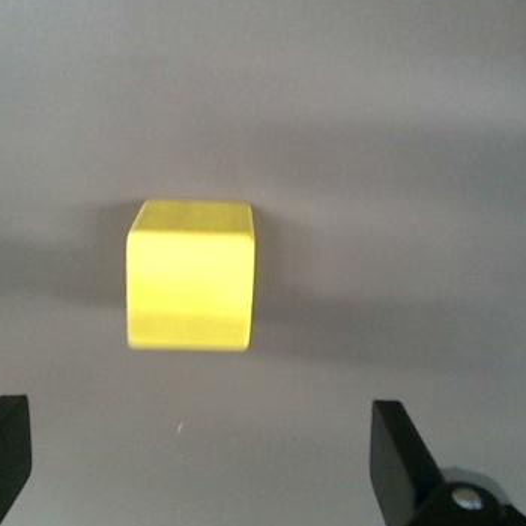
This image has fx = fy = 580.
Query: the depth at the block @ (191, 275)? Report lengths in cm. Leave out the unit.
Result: 22.9
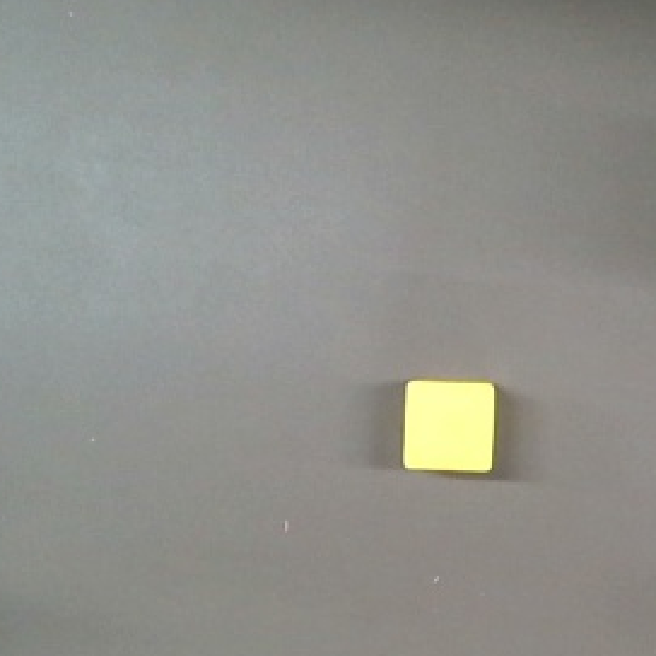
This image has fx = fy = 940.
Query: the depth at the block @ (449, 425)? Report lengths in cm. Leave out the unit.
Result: 52.3
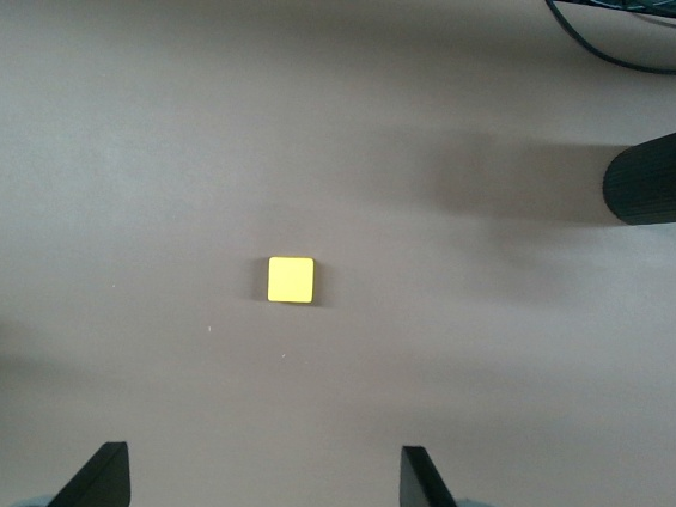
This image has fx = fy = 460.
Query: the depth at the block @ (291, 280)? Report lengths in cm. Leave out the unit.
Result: 52.3
